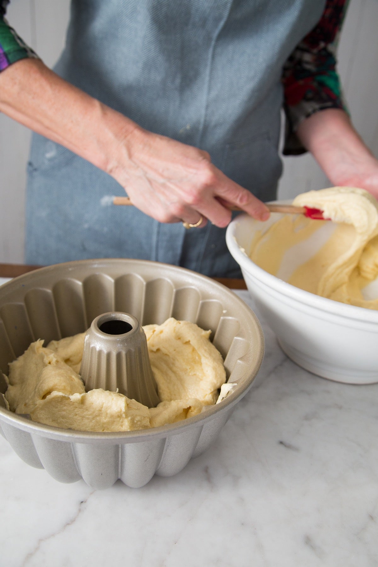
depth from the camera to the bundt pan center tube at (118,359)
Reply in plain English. 47.8 centimetres from the camera.
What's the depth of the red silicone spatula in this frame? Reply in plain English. Roughly 64.4 centimetres from the viewpoint.
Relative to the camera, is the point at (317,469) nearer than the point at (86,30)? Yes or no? yes
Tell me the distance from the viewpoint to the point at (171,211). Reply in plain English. It's about 62.6 centimetres away.
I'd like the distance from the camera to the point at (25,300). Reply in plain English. Looks like 54.2 centimetres.
